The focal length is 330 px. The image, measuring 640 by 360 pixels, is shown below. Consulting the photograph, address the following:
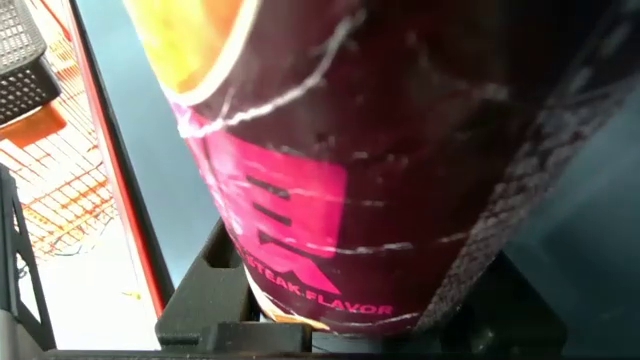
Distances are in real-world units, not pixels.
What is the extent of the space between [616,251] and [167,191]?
268mm

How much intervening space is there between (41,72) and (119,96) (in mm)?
281

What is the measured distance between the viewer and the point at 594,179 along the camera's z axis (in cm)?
18.7

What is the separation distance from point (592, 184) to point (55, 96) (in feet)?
2.147

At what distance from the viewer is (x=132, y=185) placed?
23.4 cm

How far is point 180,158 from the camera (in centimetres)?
24.8

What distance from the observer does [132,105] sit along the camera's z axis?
0.295m

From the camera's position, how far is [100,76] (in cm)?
33.0

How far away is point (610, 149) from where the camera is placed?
19.5 centimetres

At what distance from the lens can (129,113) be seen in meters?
0.289

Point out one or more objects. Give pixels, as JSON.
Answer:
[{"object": "orange wire cart", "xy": [60, 200]}, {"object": "can", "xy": [401, 150]}]

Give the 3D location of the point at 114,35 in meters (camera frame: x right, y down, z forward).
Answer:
(-0.238, -0.169, 0.381)

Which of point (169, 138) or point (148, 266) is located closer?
point (148, 266)

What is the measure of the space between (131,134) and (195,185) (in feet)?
0.296

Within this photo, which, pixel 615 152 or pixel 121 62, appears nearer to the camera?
pixel 615 152

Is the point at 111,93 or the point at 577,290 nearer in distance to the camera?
the point at 577,290

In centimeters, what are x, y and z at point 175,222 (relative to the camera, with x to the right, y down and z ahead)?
(-9.4, 2.8, 21.4)

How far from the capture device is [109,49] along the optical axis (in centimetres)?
36.0
